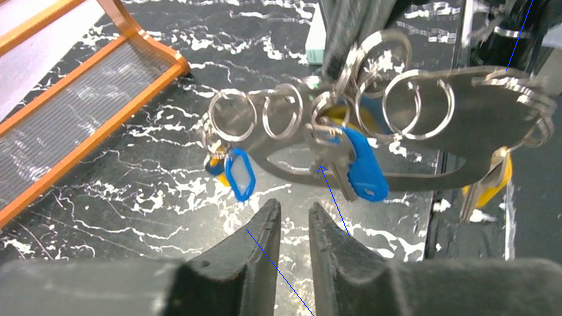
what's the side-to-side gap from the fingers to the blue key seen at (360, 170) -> Right: 2.7 cm
